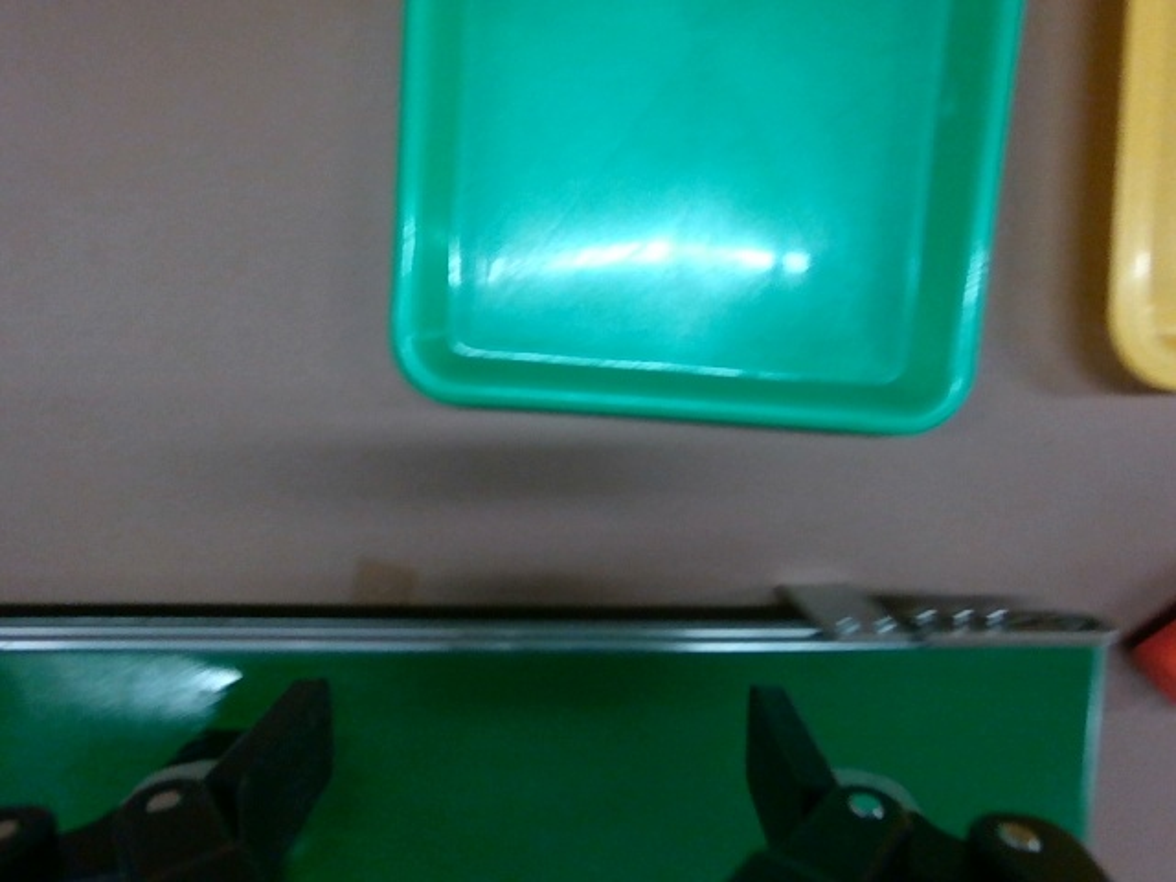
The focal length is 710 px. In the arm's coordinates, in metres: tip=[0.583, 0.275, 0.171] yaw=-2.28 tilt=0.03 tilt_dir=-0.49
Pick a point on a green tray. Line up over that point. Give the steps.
Green tray: pixel (688, 210)
Spot straight below the gripper: (569, 539)
Gap right in the image: about 0.057 m
Gap up in the image: about 0.150 m
Image right, in the arm's axes = (cos(yaw), sin(yaw)) = (cos(-2.28), sin(-2.28)) = (-0.651, -0.759)
Image up, in the arm's axes = (-sin(yaw), cos(yaw)) = (0.759, -0.651)
Move = gap right * image right + gap up * image up = 0.057 * (-0.651, -0.759) + 0.150 * (0.759, -0.651) = (0.077, -0.141) m
New position = tip + move = (0.583, 0.275) + (0.077, -0.141) = (0.660, 0.134) m
Length of the move = sqrt(0.077^2 + (-0.141)^2) = 0.161 m
Lined up before the move (within 0.02 m)? 0.161 >= 0.02, so no
